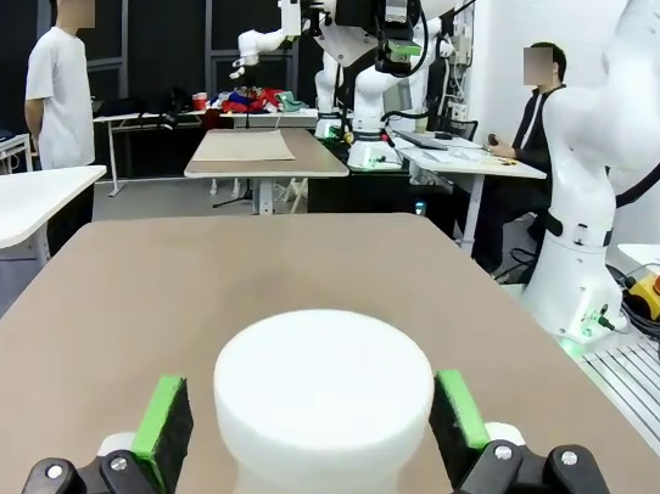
In camera coordinates, the point at (154, 222) has a depth of 0.69 meters.
In camera coordinates, the point at (434, 465) has a depth of 0.27 meters.
Of the two, the point at (4, 17) and the point at (560, 380), the one nearest the camera is the point at (560, 380).
